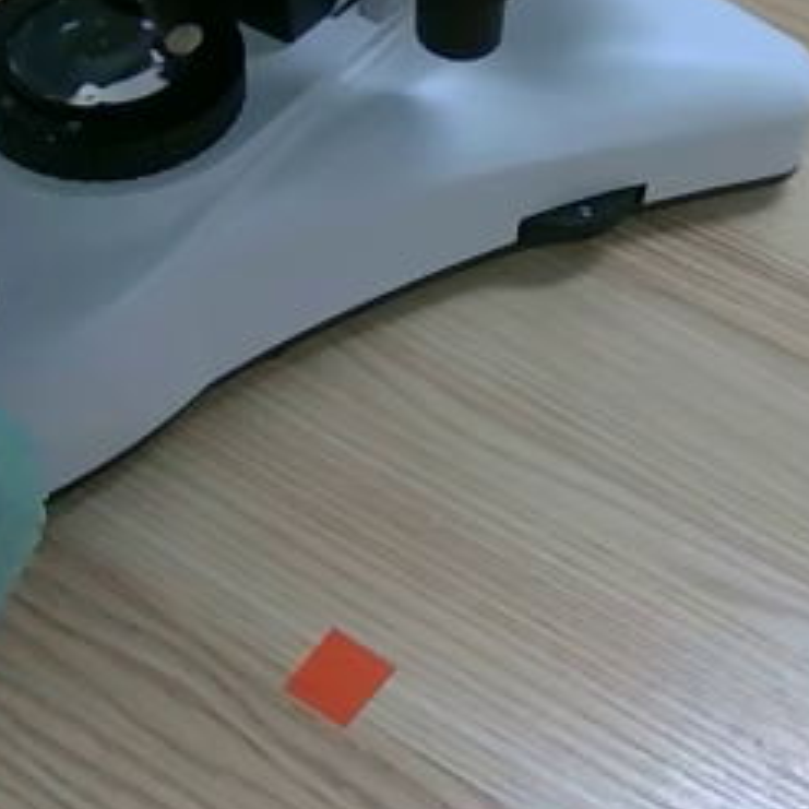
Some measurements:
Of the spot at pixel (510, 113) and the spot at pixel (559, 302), the spot at pixel (510, 113) is higher.
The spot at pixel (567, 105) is 5.0 centimeters above the table.
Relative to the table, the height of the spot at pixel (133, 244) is 6.6 centimeters.
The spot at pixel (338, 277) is 3.2 centimeters above the table.
